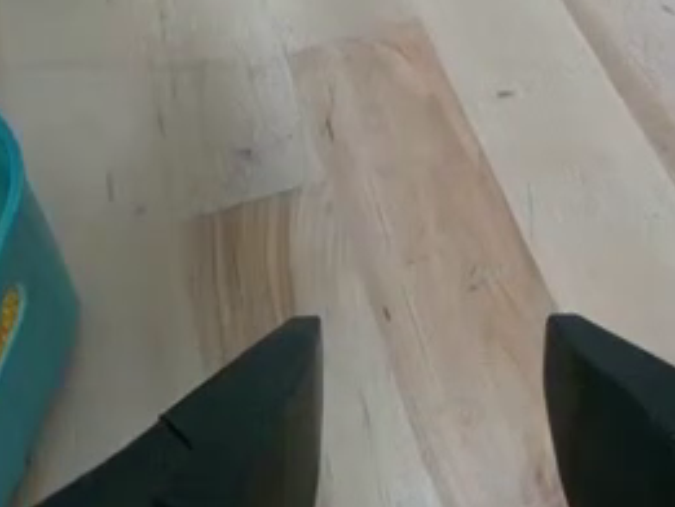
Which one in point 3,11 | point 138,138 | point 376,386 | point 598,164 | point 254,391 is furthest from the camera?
point 3,11

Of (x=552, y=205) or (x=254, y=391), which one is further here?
(x=552, y=205)

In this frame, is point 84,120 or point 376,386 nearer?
point 376,386

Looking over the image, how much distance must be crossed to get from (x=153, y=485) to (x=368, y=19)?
21.4cm

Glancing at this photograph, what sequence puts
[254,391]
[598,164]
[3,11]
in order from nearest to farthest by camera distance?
[254,391] < [598,164] < [3,11]

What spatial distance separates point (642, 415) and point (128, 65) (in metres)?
0.215

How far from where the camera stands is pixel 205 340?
0.691 feet

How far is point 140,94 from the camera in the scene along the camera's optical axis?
9.91 inches

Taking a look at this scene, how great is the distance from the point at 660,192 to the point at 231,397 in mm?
169

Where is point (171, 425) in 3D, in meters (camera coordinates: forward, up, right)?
(0.074, -0.015, -0.014)

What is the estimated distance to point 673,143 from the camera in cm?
22.3

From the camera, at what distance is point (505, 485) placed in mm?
187

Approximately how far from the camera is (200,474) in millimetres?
65

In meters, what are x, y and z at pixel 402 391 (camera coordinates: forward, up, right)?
(0.199, -0.032, 0.015)

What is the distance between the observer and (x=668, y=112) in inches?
9.01

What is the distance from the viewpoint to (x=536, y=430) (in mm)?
191

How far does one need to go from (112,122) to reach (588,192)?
137 millimetres

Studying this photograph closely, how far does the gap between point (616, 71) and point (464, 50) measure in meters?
0.045

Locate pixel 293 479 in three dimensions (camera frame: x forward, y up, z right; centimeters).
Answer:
(8.3, -2.2, -0.4)

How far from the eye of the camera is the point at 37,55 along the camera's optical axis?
26.4 centimetres

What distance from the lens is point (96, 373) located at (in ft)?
0.688

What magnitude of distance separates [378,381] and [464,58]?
10.3 centimetres

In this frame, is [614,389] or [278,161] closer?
[614,389]
